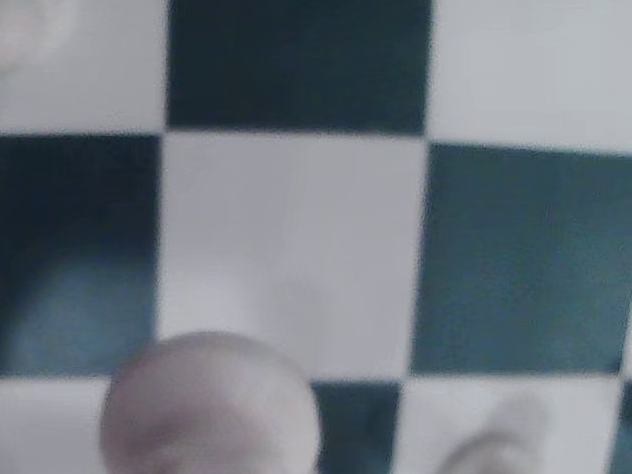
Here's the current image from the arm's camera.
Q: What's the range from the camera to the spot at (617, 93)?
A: About 178mm.
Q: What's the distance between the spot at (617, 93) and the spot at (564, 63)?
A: The distance is about 10mm.
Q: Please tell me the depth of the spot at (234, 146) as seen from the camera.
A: The camera is 170mm from the spot at (234, 146).
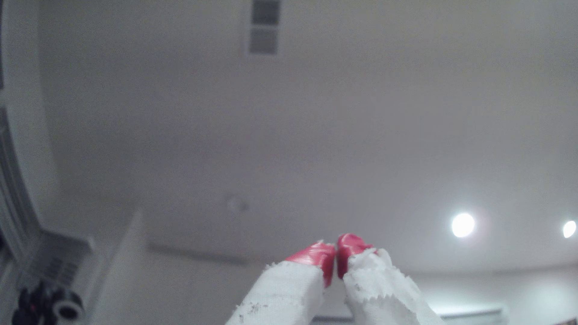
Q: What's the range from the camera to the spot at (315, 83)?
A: About 824mm.
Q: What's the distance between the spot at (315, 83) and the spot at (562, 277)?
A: The distance is about 1268mm.
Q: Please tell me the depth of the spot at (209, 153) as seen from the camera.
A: The camera is 951mm from the spot at (209, 153).
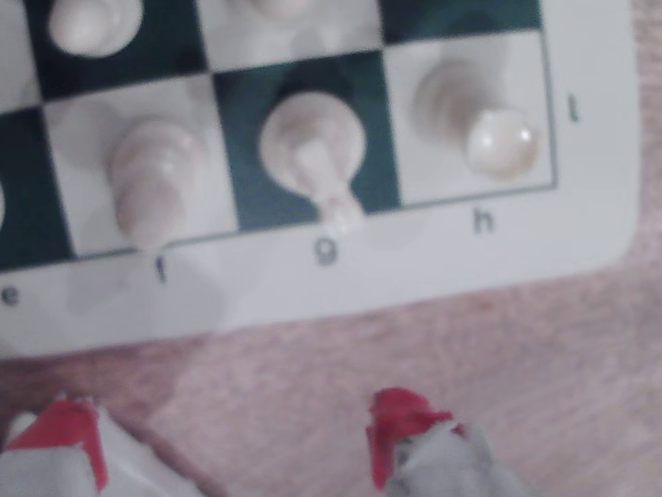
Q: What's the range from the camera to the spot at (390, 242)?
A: About 191mm.
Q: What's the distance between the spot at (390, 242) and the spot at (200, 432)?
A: The distance is about 67mm.
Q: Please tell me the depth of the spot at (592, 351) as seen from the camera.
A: The camera is 210mm from the spot at (592, 351).
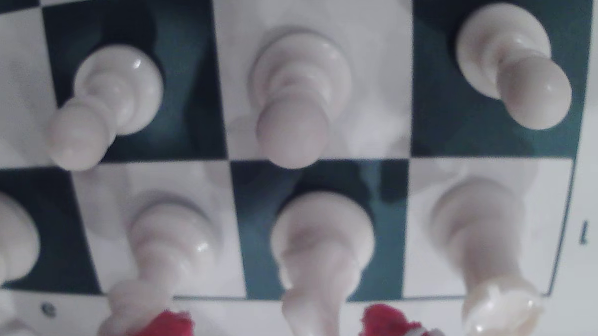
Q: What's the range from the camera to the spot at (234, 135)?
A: About 125mm.
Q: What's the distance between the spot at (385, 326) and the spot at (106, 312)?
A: The distance is about 79mm.
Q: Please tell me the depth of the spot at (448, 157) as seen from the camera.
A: The camera is 124mm from the spot at (448, 157).
